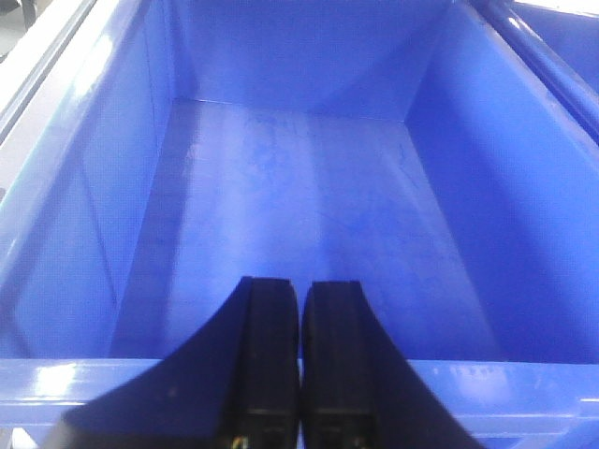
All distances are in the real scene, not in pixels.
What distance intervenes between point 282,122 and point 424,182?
0.188 meters

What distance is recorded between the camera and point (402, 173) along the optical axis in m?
0.540

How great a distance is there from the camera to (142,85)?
405 mm

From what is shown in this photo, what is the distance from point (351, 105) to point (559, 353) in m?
0.376

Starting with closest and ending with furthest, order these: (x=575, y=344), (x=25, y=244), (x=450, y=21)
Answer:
(x=25, y=244) < (x=575, y=344) < (x=450, y=21)

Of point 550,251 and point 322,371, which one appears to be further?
point 550,251

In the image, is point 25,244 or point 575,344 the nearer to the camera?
point 25,244

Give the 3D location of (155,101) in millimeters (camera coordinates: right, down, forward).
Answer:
(-135, -103, 468)

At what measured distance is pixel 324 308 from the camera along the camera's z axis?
0.322 feet

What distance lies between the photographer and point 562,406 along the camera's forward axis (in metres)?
0.179

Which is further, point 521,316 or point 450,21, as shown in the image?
point 450,21

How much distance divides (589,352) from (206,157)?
38.1 cm

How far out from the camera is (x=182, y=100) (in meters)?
0.575

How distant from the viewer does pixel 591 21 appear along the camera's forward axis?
572mm

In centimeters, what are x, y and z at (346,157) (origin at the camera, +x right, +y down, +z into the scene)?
(6.8, -5.4, 54.7)

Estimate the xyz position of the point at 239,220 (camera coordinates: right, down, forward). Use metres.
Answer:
(-0.049, 0.017, 0.446)

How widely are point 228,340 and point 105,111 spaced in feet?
0.821

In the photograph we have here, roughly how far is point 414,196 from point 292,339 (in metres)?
0.445

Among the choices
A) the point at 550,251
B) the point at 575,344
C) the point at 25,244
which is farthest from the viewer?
the point at 550,251

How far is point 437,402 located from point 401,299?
0.344 meters

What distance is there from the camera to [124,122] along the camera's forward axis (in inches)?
13.62

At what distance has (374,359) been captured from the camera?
84 mm

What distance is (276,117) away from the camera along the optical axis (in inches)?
23.00
